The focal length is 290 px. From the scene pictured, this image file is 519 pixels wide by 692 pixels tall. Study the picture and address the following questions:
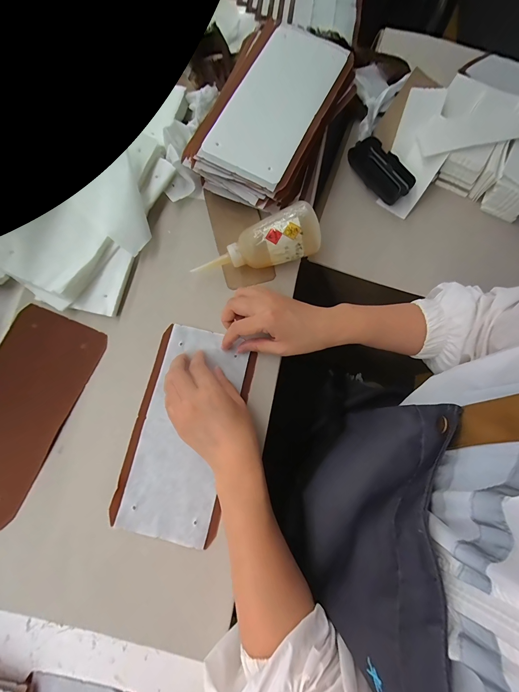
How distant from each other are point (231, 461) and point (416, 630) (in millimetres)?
181

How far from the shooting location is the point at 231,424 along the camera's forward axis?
0.30 m

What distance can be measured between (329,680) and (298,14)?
0.89 meters

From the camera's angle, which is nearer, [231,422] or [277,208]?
[231,422]

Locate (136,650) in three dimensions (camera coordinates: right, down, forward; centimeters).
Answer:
(-13.5, 33.2, 31.3)

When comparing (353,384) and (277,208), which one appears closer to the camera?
(277,208)

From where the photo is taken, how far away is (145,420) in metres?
0.36

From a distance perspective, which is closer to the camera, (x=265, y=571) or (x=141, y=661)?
(x=265, y=571)

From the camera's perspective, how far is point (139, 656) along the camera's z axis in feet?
1.02

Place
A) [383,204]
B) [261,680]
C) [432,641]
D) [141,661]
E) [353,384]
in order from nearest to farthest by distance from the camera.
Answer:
1. [432,641]
2. [261,680]
3. [141,661]
4. [383,204]
5. [353,384]

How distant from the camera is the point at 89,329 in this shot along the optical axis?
38.6cm

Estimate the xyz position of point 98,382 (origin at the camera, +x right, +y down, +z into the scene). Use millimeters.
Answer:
(-209, 47, 372)

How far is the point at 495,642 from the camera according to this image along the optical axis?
0.15 meters

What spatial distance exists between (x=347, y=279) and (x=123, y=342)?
0.34 metres

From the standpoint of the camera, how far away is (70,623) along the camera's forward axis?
317 millimetres

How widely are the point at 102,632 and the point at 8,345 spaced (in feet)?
1.18

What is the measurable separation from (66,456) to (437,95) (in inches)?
28.74

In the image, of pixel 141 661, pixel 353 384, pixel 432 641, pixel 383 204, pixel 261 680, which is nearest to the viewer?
pixel 432 641

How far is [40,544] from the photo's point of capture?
0.33 meters

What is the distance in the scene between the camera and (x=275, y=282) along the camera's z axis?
432 millimetres

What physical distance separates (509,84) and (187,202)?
687 millimetres

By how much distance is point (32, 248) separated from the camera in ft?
1.20

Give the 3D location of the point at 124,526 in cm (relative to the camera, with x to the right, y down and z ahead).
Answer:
(-15.8, 21.1, 33.6)
